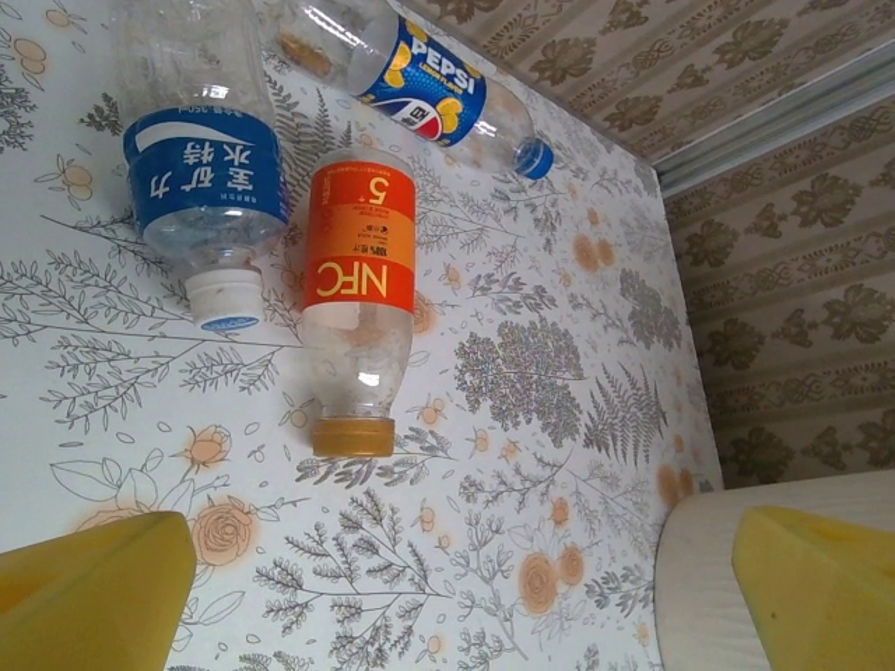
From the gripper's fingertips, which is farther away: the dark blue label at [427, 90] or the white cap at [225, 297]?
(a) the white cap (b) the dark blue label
(b)
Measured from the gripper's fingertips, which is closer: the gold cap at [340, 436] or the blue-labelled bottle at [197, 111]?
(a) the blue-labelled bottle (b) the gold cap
(b)
